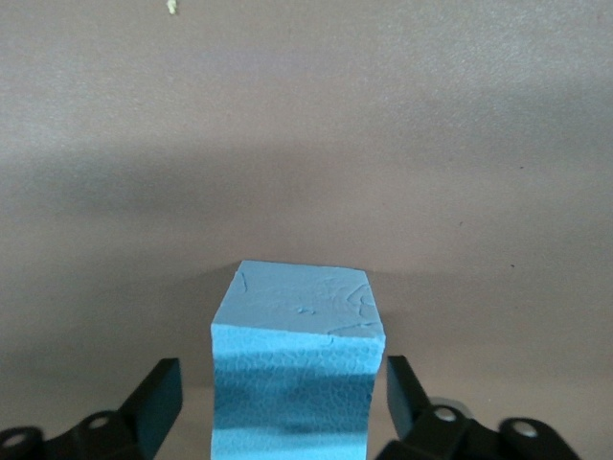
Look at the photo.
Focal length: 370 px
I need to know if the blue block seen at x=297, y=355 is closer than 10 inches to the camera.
Yes
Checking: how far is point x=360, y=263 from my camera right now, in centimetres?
18 centimetres
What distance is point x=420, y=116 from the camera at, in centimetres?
16 centimetres
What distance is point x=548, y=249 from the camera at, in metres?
0.18 metres
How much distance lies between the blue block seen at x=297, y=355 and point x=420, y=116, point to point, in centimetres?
11 centimetres
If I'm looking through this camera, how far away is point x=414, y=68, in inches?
6 inches
